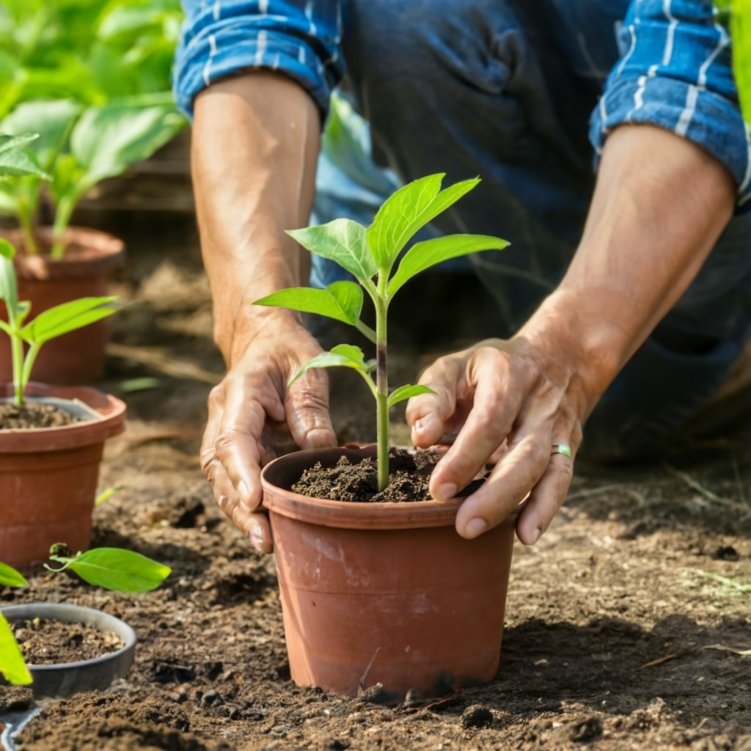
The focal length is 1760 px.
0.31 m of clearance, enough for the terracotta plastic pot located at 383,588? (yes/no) yes
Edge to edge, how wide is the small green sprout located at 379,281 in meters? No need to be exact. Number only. 0.11
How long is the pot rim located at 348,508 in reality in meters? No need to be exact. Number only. 0.14
